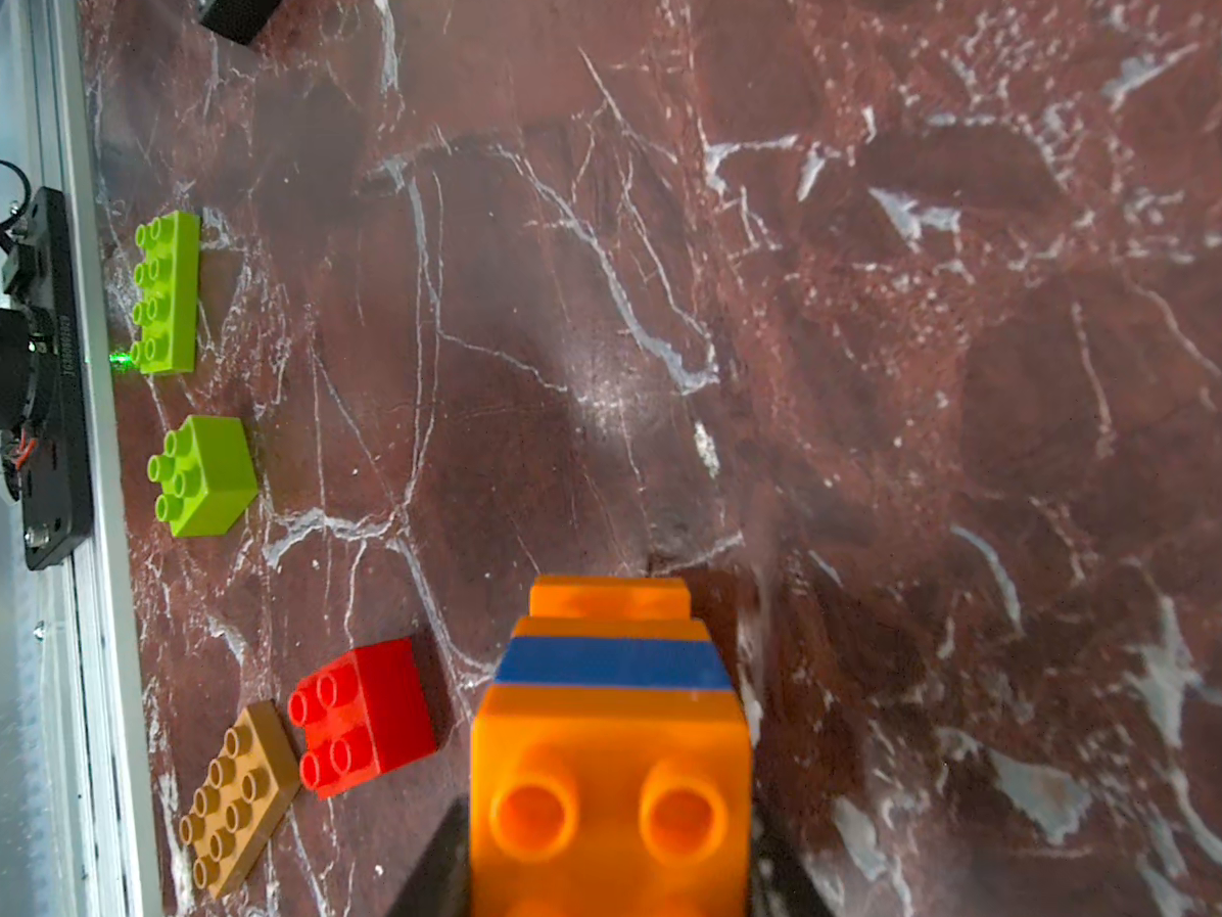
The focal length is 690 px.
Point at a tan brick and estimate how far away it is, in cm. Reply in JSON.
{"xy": [236, 797], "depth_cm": 24.0}
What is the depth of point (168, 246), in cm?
29.5
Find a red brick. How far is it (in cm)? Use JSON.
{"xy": [362, 715], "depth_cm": 18.6}
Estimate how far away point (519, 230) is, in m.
0.18
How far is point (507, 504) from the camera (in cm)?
18.3
